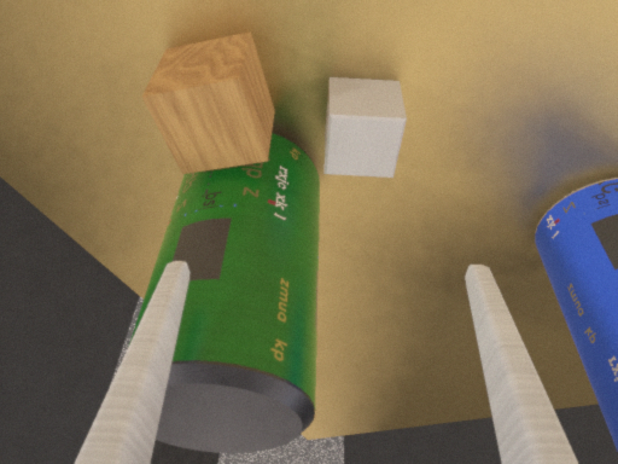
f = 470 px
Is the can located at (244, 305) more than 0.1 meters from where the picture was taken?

Yep

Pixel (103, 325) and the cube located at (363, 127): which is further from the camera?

pixel (103, 325)

